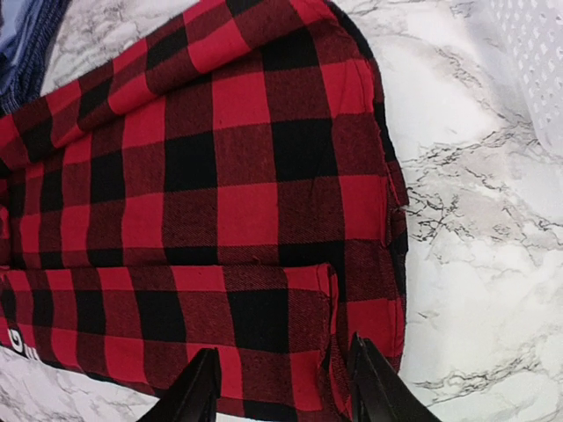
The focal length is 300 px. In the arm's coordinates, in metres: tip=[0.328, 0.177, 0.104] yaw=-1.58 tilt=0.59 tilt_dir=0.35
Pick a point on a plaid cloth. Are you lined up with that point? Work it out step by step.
Plaid cloth: at (225, 149)
Spot straight below the gripper: (306, 309)
Offset right in the image ≈ -0.054 m
Offset up in the image ≈ 0.101 m
Image right, in the arm's axes = (cos(yaw), sin(yaw)) = (cos(-1.58), sin(-1.58)) = (-0.009, -1.000)
Image up, in the arm's axes = (-sin(yaw), cos(yaw)) = (1.000, -0.009)
Move = offset right × image right + offset up × image up = -0.054 × (-0.009, -1.000) + 0.101 × (1.000, -0.009) = (0.101, 0.053) m
Target = tip + move = (0.328, 0.177) + (0.101, 0.053) = (0.429, 0.230) m
Length of the move = √(0.101² + 0.053²) = 0.114 m
Lined up (within 0.02 m)? 0.114 ≥ 0.02, so no
